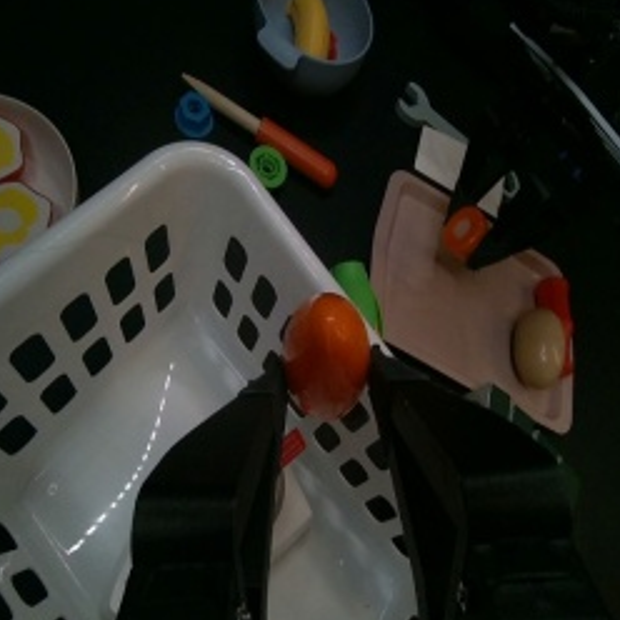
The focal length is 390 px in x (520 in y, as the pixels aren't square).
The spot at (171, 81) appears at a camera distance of 35.6 centimeters.
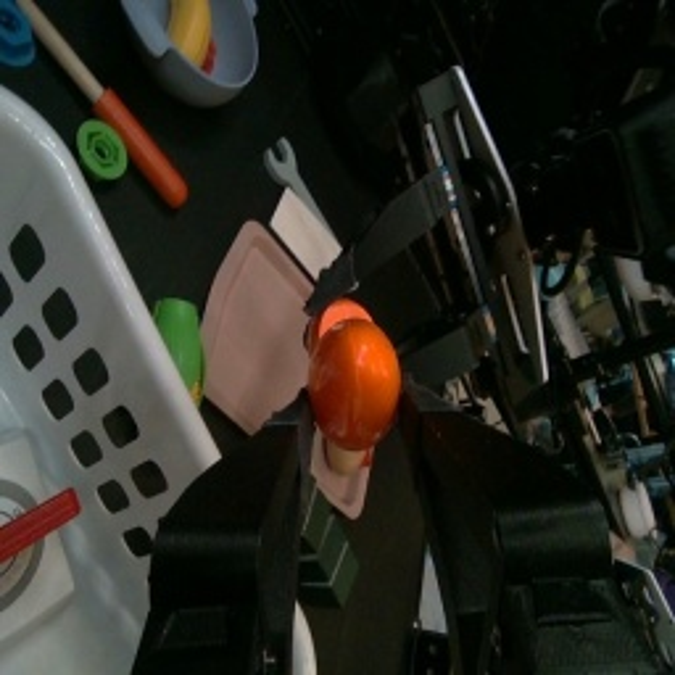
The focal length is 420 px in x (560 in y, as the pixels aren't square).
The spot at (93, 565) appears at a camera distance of 24.6 centimeters.
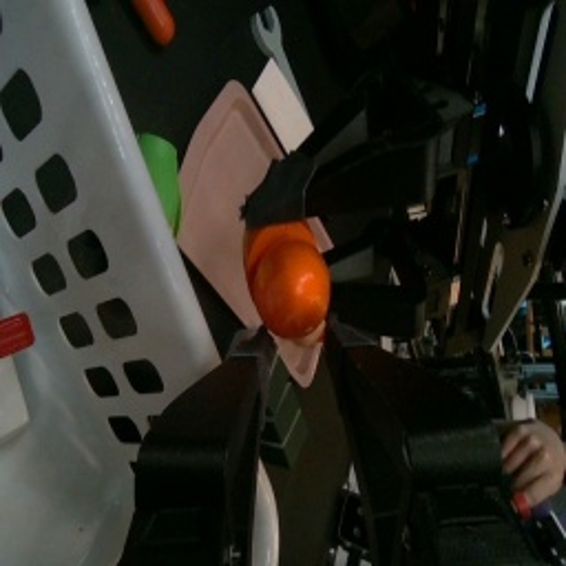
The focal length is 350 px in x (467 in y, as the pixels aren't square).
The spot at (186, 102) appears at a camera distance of 29.4 centimeters.
